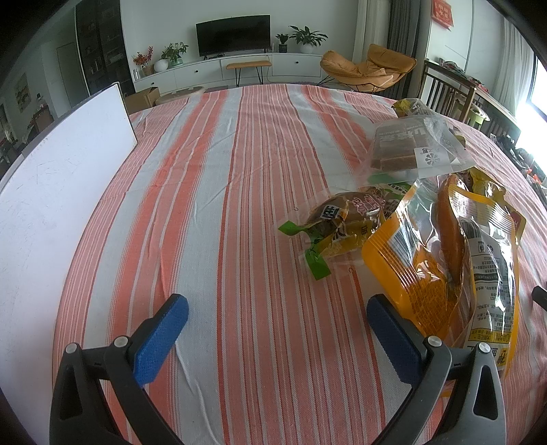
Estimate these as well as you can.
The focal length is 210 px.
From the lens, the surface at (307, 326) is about 104 mm away.
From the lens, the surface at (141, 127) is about 262 mm away.
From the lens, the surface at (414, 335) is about 65 mm away.
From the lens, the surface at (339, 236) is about 116 mm away.
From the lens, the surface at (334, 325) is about 103 mm away.
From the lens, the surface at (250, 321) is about 105 mm away.
